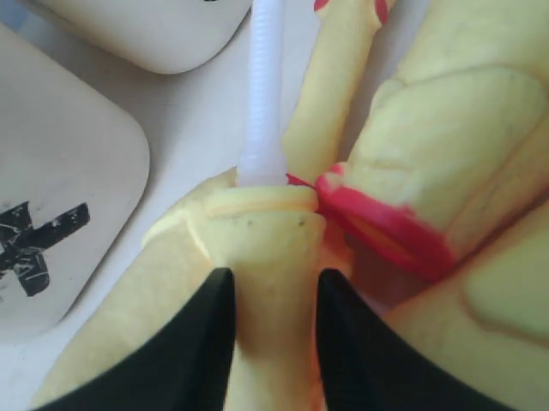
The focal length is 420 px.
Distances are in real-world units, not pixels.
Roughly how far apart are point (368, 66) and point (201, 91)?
100 millimetres

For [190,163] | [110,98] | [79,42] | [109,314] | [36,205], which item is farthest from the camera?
[79,42]

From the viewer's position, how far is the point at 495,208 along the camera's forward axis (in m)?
0.122

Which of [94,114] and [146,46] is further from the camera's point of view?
[146,46]

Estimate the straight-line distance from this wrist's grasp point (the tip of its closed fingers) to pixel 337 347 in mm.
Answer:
32

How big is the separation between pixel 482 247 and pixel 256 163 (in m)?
0.071

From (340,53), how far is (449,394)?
0.151 metres

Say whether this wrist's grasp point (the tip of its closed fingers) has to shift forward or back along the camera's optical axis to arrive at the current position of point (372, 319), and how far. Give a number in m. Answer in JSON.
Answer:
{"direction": "back", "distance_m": 0.031}

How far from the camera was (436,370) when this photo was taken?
0.233 feet

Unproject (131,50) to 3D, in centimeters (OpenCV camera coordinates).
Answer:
(-8.3, -8.0, 24.8)

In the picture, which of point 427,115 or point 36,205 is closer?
point 427,115

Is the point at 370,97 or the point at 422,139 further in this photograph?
the point at 370,97

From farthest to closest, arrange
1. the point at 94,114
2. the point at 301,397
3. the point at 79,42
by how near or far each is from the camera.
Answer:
the point at 79,42
the point at 94,114
the point at 301,397

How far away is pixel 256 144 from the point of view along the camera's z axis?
0.118 m

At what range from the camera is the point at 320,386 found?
11.2cm

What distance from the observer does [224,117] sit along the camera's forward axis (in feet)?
0.795

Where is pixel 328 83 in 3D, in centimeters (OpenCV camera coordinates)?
(2.4, -4.5, 18.3)

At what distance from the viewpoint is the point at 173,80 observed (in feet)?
0.877

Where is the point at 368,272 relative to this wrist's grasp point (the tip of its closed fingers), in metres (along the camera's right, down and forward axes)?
(0.039, 0.005, 0.062)

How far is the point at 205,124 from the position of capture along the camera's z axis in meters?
0.247

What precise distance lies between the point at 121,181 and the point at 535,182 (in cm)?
19.6

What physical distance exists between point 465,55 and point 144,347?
0.360 ft

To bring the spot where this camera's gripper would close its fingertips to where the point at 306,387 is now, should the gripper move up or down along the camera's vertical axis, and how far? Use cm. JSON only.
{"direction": "down", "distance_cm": 2.0}

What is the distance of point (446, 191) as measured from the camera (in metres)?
0.115

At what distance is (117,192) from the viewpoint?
9.19 inches

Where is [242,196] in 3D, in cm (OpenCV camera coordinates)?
(-0.8, 0.3, 11.0)

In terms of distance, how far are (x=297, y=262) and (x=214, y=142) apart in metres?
0.147
